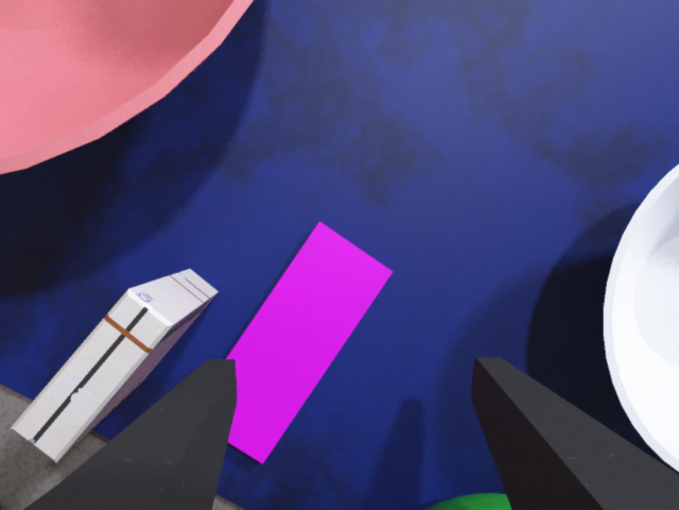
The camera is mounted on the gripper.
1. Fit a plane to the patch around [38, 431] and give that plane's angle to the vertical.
Around 90 degrees
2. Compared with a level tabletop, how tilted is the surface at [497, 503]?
Around 82 degrees
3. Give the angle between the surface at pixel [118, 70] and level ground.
Around 45 degrees
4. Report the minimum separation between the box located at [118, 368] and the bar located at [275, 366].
Around 1.4 cm
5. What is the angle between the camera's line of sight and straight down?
Around 5 degrees
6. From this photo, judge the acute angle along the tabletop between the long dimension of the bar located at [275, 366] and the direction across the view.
Around 56 degrees
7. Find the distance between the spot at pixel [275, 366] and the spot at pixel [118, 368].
Around 6.4 cm
